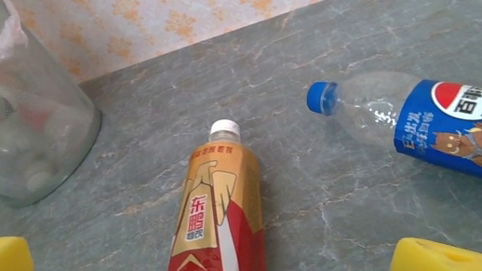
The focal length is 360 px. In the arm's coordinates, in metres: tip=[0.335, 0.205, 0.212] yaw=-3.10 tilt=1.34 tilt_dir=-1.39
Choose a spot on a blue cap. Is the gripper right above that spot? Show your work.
Blue cap: pixel (320, 98)
Where the gripper would land: below the picture
Offset right in the picture: about 0.027 m
Offset up in the picture: about 0.211 m
Picture right, in the arm's axes = (cos(yaw), sin(yaw)) = (cos(-3.10), sin(-3.10)) = (-0.999, -0.042)
Picture up, in the arm's axes = (-sin(yaw), cos(yaw)) = (0.042, -0.999)
Move = offset right * picture right + offset up * picture up = 0.027 * (-0.999, -0.042) + 0.211 * (0.042, -0.999) = (-0.018, -0.212) m
Goal = tip + move = (0.335, 0.205) + (-0.018, -0.212) = (0.317, -0.007) m
Distance to move = sqrt((-0.018)^2 + (-0.212)^2) = 0.213 m
Lined up (within 0.02 m)? 0.213 >= 0.02, so no
